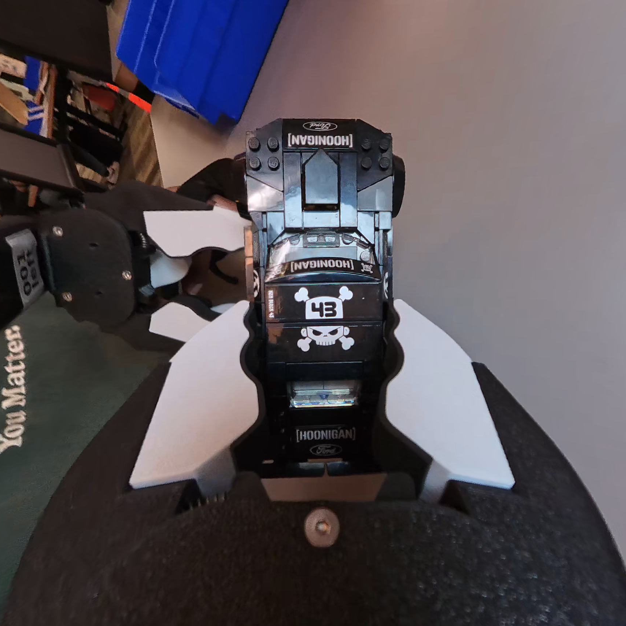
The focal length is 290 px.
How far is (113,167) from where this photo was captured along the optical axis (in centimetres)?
377.0

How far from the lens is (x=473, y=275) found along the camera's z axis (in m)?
0.173

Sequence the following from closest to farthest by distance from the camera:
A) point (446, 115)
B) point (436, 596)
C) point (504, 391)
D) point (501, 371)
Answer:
point (436, 596)
point (504, 391)
point (501, 371)
point (446, 115)

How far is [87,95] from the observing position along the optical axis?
13.218 ft

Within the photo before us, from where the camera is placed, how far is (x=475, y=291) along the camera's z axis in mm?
171

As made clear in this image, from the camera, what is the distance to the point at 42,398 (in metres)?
0.266

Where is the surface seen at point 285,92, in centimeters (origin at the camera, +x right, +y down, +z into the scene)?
(-2.8, -23.8, 32.6)

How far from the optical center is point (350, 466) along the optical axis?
0.415 feet

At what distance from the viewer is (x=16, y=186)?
140.4 centimetres

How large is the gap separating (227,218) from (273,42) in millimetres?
314

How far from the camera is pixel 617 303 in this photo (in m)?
0.130

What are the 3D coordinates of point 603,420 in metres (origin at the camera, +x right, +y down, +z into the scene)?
(0.132, 0.049, 0.127)

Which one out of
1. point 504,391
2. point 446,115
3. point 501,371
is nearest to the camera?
point 504,391

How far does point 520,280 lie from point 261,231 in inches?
5.48

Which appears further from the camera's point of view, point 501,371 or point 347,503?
point 501,371

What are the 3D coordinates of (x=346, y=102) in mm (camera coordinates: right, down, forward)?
(30, -185, 263)

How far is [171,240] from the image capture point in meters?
0.182

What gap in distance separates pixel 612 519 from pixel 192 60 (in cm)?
47.9

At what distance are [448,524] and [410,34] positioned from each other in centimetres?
31.1

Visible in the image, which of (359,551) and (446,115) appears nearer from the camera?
(359,551)

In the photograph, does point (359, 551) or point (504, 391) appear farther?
point (504, 391)

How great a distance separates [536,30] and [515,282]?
0.148 meters

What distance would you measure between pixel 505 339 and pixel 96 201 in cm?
24.5
